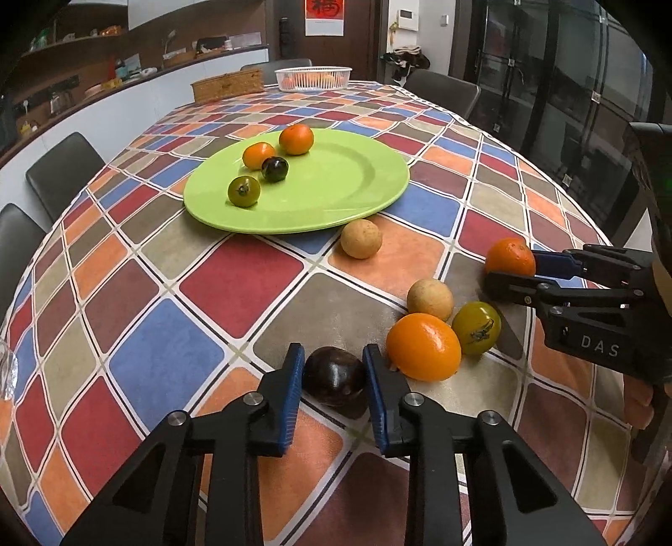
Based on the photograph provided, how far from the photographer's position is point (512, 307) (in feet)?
0.49

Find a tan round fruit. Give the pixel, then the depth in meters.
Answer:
[431, 299], 0.127 meters

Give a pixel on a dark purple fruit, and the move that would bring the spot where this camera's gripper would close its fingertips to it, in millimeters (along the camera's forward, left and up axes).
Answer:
(334, 378), offset (-26, -1, -5)

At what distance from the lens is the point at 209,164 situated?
0.24 metres

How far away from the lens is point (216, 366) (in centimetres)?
12.5

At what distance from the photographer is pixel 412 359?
0.345 feet

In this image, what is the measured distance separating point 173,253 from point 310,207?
120 millimetres

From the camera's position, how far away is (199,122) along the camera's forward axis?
0.47m

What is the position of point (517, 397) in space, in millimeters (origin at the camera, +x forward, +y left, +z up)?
(111, -107, -65)

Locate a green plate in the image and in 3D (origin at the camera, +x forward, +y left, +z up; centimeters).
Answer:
(336, 185), at (22.8, -0.3, 9.3)

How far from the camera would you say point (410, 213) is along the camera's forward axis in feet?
0.69

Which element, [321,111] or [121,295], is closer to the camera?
[121,295]

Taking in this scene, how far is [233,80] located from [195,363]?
3.083ft

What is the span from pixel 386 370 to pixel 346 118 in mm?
458

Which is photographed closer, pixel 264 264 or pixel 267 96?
pixel 264 264

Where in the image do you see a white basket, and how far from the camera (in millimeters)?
(313, 79), 619 millimeters

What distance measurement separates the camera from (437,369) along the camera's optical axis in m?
0.10

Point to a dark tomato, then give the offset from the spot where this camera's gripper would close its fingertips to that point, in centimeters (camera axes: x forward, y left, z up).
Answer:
[275, 169], offset (8.9, 5.3, 14.3)

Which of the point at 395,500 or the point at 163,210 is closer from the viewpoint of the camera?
the point at 395,500

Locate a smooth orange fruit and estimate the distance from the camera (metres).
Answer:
(423, 347), 0.106 metres

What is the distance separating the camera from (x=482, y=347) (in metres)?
0.12

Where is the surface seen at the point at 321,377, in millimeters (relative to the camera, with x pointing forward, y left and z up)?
(106, 5, -40)

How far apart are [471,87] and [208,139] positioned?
655 mm
